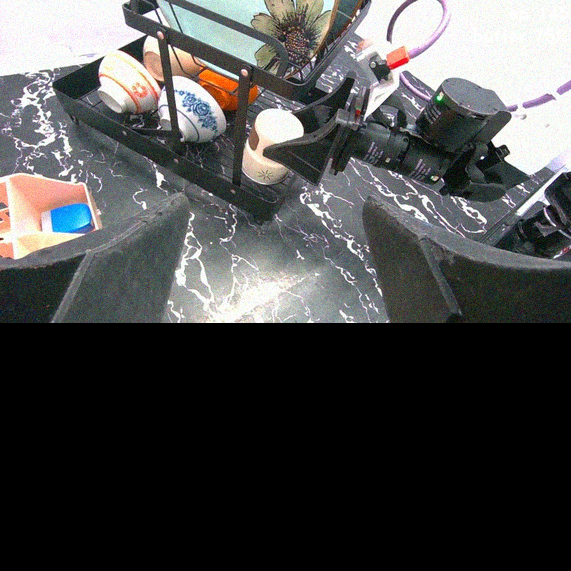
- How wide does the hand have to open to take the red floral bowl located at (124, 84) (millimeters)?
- 87 millimetres
